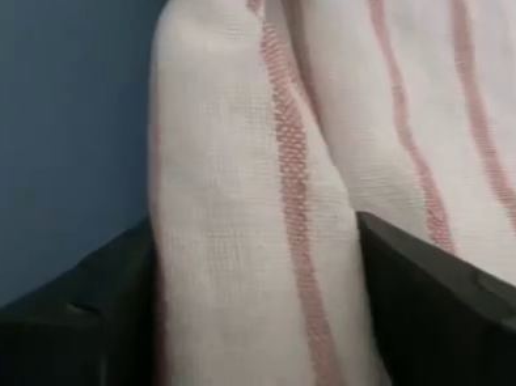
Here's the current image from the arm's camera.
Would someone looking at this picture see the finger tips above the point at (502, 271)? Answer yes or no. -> yes
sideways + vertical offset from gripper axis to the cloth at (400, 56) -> right 2.0 inches, then up 1.4 inches
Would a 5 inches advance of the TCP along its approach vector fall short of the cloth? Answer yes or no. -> no
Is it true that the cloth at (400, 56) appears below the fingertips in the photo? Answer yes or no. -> no
